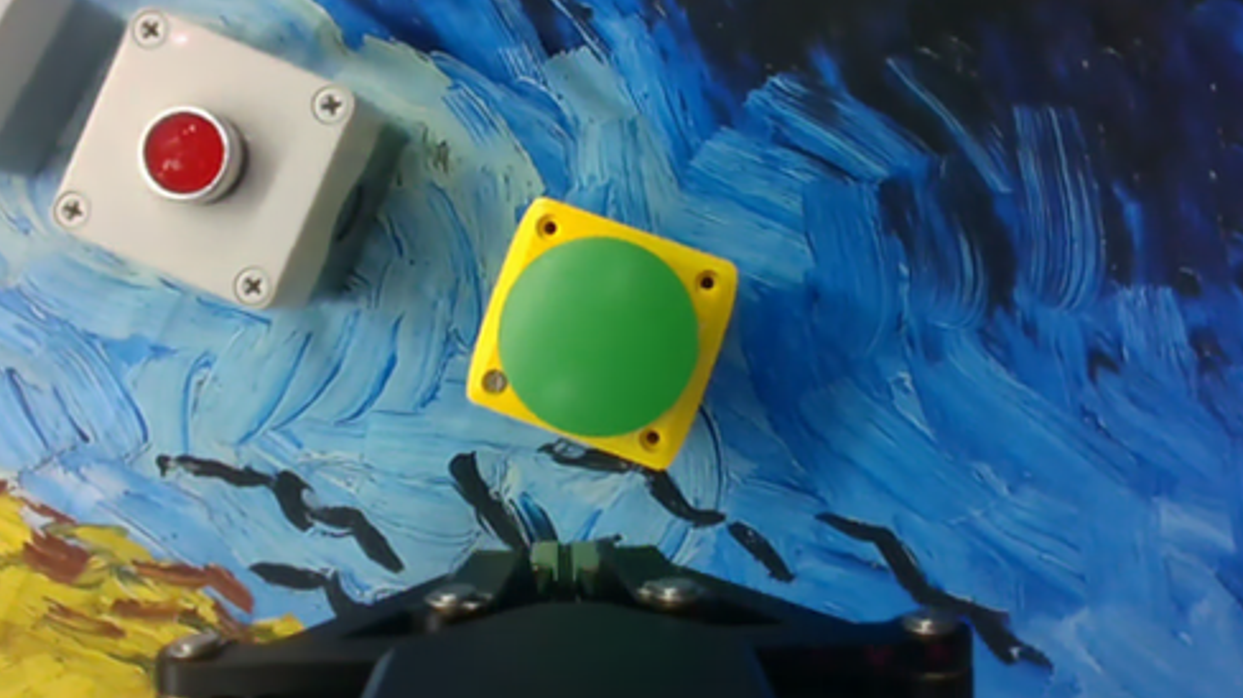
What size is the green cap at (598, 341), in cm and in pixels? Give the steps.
Real size ≈ 5.9 cm
Endpoints: (598, 238), (598, 436)
Apparent size = 436 - 238 = 198 px
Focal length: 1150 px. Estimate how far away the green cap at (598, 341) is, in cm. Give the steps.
Depth = focal length * real size / apparent size = 1150 * 5.9 / 198 = 34.3 cm
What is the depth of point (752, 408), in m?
0.42
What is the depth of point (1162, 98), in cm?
42.0
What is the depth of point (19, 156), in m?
0.42
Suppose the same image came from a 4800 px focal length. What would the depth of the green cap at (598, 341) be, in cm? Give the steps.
Depth = focal length * real size / apparent size = 4800 * 5.9 / 198 = 143.0 cm
